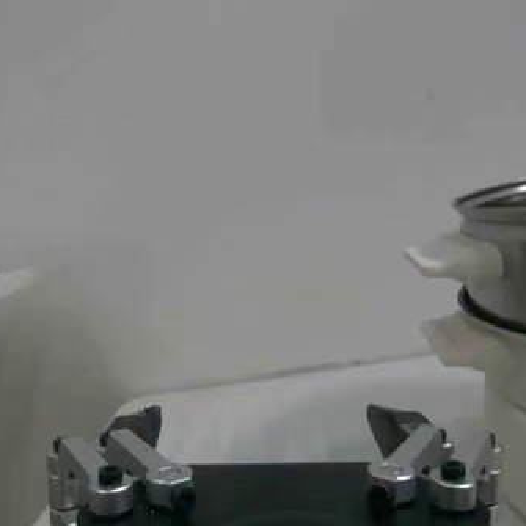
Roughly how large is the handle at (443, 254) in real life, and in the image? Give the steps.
Real span ≈ 6.5 cm
Endpoints: (409, 248), (504, 265)
Span in the image = sqrt((504 - 409)^2 + (265 - 248)^2) = 97 px
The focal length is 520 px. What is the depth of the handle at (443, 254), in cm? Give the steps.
Depth = focal length * real span / span in the image = 520 * 6.5 / 97 = 34.8 cm
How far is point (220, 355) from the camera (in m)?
0.72
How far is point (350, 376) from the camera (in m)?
0.66
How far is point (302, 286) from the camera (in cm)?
68.5
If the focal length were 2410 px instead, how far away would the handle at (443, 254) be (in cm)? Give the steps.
Depth = focal length * real span / span in the image = 2410 * 6.5 / 97 = 161.5 cm
